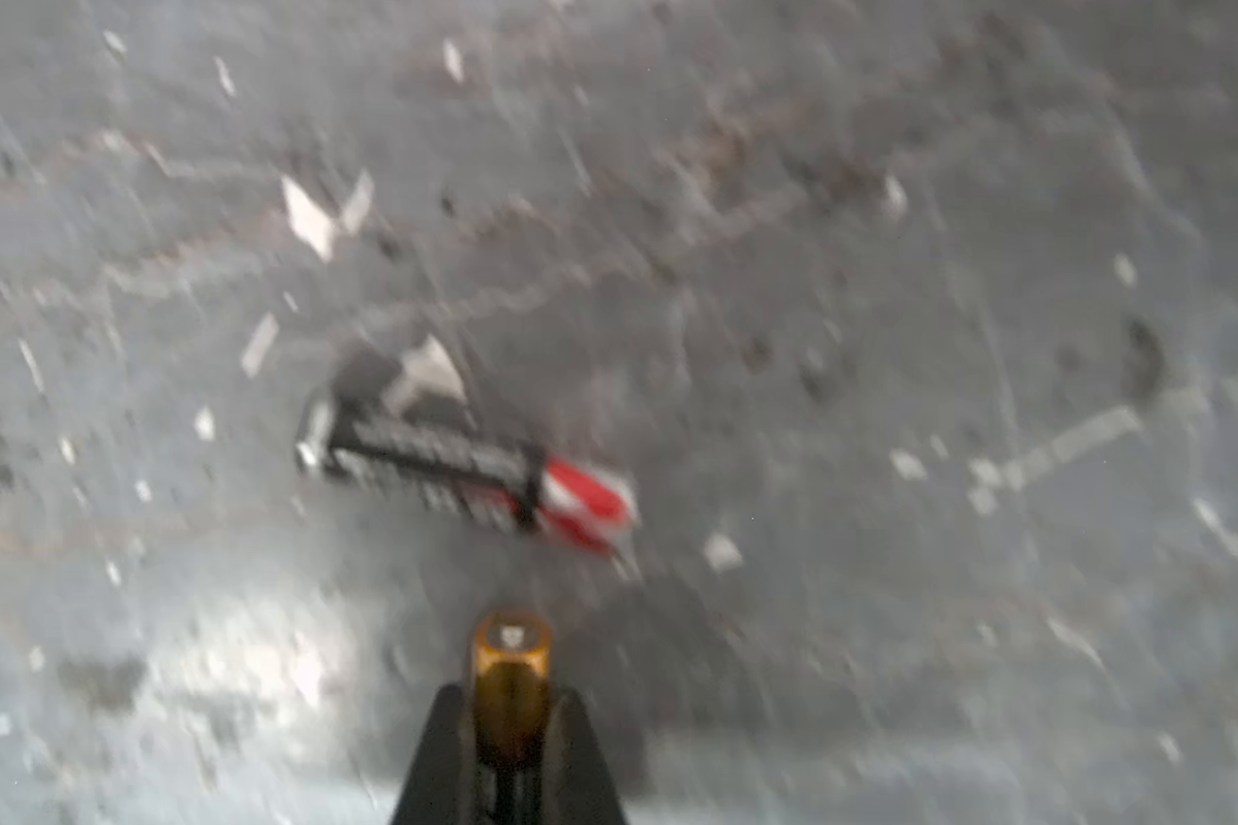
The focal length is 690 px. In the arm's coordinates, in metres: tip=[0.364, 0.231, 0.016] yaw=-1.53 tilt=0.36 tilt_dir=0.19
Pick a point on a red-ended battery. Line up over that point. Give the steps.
Red-ended battery: pixel (499, 484)
Going straight down, the gripper lands at: (510, 698)
Gap right in the picture ≈ -0.001 m
Gap up in the picture ≈ 0.032 m
Picture right, in the arm's axes = (cos(yaw), sin(yaw)) = (cos(-1.53), sin(-1.53)) = (0.041, -0.999)
Picture up, in the arm's axes = (-sin(yaw), cos(yaw)) = (0.999, 0.041)
Move = gap right * picture right + gap up * picture up = -0.001 * (0.041, -0.999) + 0.032 * (0.999, 0.041) = (0.032, 0.002) m
New position = tip + move = (0.364, 0.231) + (0.032, 0.002) = (0.396, 0.233) m
Length of the move = sqrt(0.032^2 + 0.002^2) = 0.032 m
Lined up to begin with (within 0.02 m)? 0.032 >= 0.02, so no
